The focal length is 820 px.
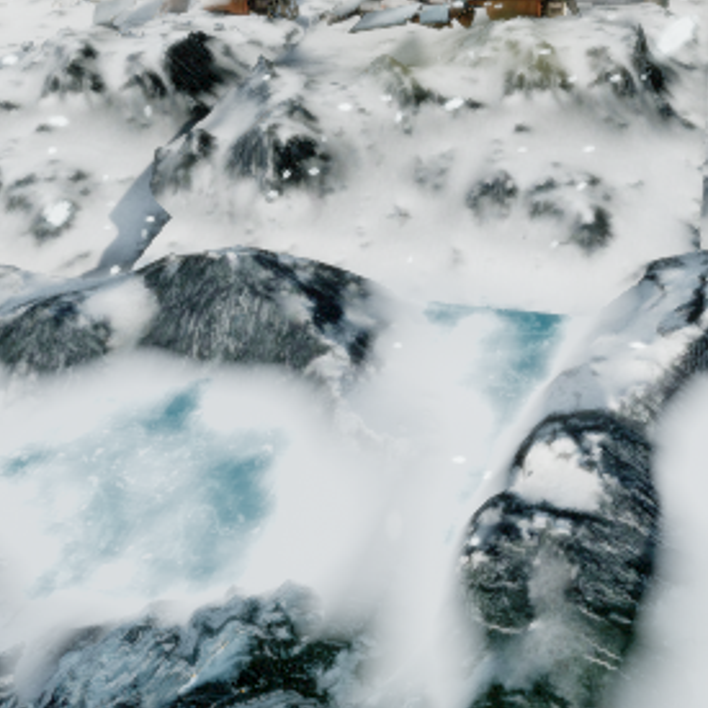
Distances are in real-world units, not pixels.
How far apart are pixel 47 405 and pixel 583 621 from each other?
4.15m

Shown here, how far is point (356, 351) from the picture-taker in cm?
621

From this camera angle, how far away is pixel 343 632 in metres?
4.60

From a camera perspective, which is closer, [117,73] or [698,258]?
[698,258]

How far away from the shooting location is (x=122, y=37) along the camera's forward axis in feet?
30.8

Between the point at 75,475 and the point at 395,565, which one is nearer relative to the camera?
the point at 395,565

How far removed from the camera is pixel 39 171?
8.32 m

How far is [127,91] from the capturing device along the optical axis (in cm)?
885

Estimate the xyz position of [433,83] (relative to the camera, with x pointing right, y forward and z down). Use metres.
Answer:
(0.77, 7.74, -2.64)

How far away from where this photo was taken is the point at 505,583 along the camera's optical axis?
176 inches

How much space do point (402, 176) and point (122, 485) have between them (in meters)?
3.39

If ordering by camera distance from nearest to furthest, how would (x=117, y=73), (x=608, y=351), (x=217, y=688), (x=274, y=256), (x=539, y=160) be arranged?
(x=217, y=688), (x=608, y=351), (x=274, y=256), (x=539, y=160), (x=117, y=73)

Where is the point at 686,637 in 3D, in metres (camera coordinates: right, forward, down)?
(1.69, 4.27, 1.41)

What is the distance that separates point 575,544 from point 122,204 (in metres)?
5.55

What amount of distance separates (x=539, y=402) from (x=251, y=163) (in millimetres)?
3690

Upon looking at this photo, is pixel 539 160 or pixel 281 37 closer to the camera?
pixel 539 160

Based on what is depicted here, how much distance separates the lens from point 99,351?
6731mm

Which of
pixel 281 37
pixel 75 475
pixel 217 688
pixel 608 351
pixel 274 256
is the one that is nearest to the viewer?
pixel 217 688

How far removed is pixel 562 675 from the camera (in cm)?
411

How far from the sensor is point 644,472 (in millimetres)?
4883

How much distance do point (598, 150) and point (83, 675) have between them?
550 cm

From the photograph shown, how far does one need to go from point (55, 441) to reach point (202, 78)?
441 centimetres

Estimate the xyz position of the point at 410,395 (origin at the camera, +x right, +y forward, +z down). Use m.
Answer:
(0.42, 5.97, 0.26)
